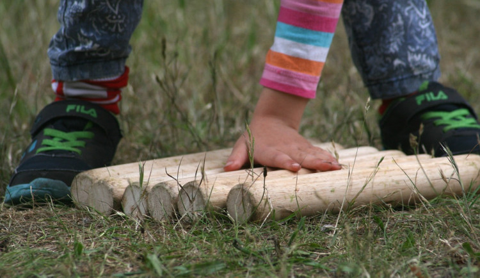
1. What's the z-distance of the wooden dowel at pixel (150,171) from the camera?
82.0 cm
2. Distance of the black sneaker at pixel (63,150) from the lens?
85.6 cm
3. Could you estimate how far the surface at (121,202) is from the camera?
77.6 cm
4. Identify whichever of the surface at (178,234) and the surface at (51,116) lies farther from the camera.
the surface at (51,116)
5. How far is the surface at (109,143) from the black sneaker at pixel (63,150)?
6.5 cm
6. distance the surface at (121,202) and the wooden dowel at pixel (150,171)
5.6 cm
